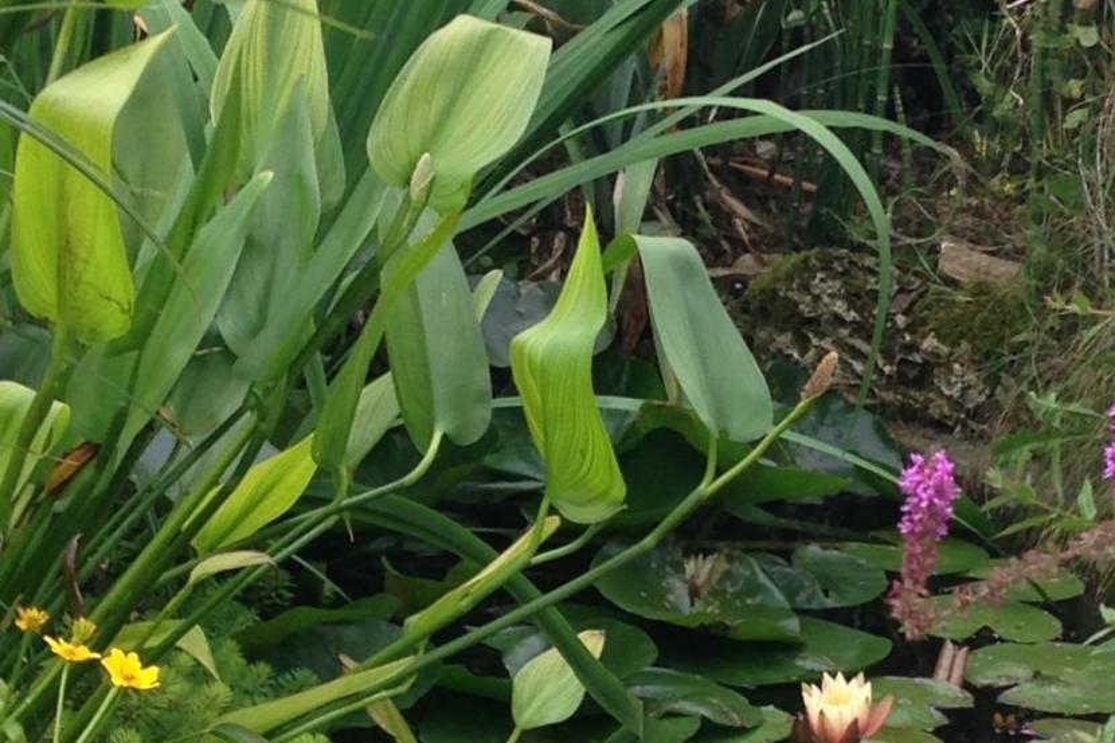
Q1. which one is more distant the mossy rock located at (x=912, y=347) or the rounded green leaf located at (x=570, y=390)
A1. mossy rock

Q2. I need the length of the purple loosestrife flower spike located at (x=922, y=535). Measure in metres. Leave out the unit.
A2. 0.16

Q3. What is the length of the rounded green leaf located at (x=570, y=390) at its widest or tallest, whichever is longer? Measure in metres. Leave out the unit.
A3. 0.23

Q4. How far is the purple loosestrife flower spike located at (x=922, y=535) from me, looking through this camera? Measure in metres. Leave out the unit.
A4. 2.44

